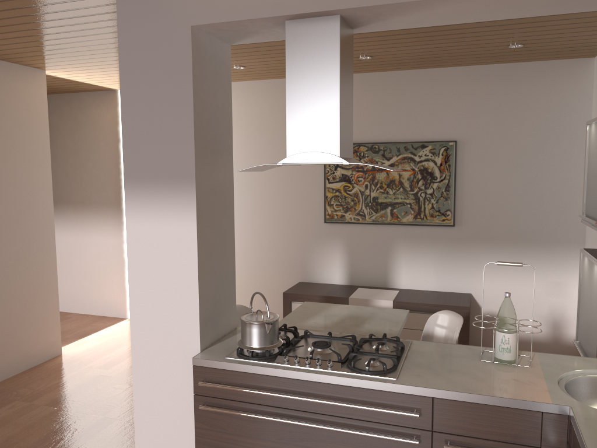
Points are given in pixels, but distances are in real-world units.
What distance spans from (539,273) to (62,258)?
5.44 meters

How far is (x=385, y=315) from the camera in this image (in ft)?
11.8

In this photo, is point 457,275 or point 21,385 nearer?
point 21,385

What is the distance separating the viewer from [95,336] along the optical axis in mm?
5564

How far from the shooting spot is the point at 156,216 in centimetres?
250

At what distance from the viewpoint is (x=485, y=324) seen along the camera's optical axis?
488cm

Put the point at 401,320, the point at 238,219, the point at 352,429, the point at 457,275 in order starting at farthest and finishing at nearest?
the point at 238,219 → the point at 457,275 → the point at 401,320 → the point at 352,429

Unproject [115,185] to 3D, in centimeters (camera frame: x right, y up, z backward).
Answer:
(-216, 46, -610)

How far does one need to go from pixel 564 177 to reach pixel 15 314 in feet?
16.3

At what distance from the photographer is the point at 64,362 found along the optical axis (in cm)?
483

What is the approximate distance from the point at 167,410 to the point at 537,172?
12.2 ft

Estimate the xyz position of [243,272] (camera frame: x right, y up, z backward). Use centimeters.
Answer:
(-60, -53, -566)

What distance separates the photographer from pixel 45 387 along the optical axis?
429 cm

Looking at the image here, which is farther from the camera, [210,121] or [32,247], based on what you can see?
[32,247]

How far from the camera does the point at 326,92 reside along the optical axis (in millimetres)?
2239

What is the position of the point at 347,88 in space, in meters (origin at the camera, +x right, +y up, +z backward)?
(0.22, 0.61, -2.35)

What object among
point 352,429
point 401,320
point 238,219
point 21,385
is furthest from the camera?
point 238,219

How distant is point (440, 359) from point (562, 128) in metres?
3.05

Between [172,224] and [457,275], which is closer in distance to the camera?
[172,224]

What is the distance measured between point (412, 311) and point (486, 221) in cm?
110

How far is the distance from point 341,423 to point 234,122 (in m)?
3.93

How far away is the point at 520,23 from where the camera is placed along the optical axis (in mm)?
3310

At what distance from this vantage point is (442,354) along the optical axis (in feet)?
8.01
